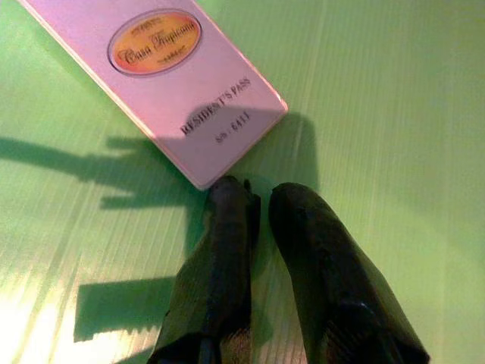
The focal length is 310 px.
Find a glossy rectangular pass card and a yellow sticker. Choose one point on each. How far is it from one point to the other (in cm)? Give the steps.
Glossy rectangular pass card: at (165, 64), depth: about 10.0 cm
Yellow sticker: at (157, 39), depth: about 9.6 cm
Gap in the image plane: about 0.7 cm
Depth gap = 10.0 - 9.6 = 0.4 cm
Total distance = sqrt(gap in the image plane^2 + depth gap^2) = sqrt(0.7^2 + 0.4^2) = 0.8 cm
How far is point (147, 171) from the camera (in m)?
0.103
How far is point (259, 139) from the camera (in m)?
0.119
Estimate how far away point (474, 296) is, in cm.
12.6
